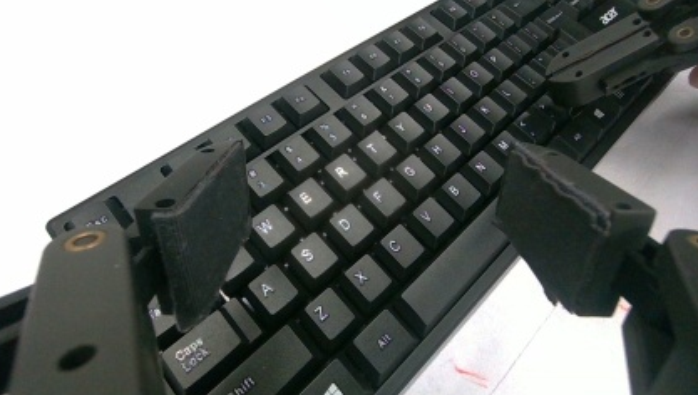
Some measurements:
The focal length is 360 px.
Q: Depth-wise, the surface at (19, 251) or the surface at (173, 200): which comes first?
A: the surface at (173, 200)
Q: Is the surface at (533, 213) less than 4 centimetres away from where the picture was taken? True or false?
A: false
Q: Tell me which of the surface at (658, 325) and the surface at (541, 325) is more distant from the lens.
A: the surface at (541, 325)
